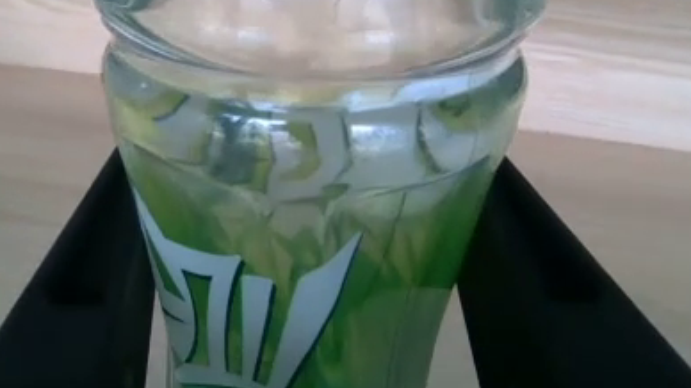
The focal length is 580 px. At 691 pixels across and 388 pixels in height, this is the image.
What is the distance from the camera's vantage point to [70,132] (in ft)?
1.643

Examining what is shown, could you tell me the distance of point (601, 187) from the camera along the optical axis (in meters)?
0.512

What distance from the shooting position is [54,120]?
519mm

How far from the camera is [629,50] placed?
548 millimetres

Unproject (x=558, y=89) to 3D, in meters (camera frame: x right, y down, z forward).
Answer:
(0.194, -0.098, 0.573)

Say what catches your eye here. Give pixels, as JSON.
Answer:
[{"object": "green bottle", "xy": [314, 169]}]

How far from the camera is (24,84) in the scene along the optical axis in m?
0.581

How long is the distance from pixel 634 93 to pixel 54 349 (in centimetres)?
58.9

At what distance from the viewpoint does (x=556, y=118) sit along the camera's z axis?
58.7 cm

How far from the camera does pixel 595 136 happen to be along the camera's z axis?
591 millimetres

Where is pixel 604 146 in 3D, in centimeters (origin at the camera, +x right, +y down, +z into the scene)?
(23.5, -4.5, 57.8)

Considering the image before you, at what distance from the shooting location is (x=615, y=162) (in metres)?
0.555

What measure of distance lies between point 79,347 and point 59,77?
0.627 metres

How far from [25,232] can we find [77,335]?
35.4cm

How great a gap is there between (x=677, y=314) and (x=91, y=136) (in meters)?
0.457
